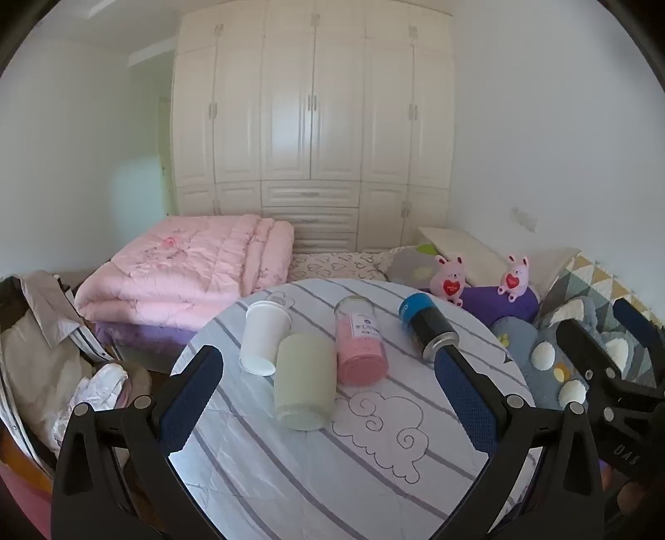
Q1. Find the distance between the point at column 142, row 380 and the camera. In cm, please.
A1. 55.5 centimetres.

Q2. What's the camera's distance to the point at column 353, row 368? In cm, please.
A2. 30.4 centimetres.

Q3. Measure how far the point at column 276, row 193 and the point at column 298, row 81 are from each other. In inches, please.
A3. 36.4 inches.

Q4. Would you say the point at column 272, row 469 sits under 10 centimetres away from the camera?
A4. No.

